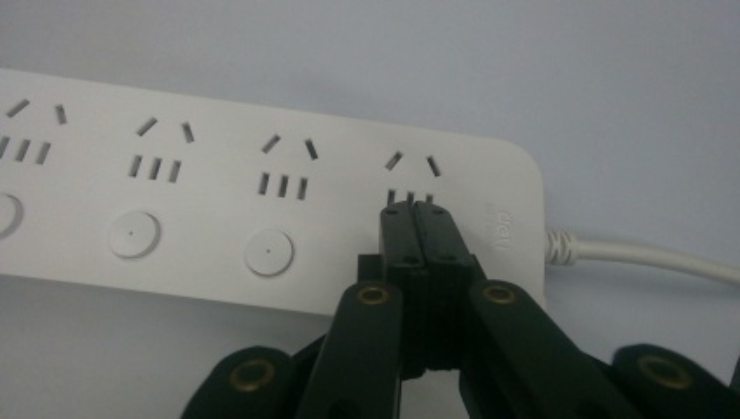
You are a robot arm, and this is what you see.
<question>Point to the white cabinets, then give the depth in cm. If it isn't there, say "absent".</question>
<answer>absent</answer>
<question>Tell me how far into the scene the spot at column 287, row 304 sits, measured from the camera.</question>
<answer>That's 11 centimetres.</answer>
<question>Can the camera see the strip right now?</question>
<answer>yes</answer>
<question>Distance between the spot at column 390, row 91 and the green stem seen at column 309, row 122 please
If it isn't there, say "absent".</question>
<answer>absent</answer>
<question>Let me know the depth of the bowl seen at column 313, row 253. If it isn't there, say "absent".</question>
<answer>absent</answer>
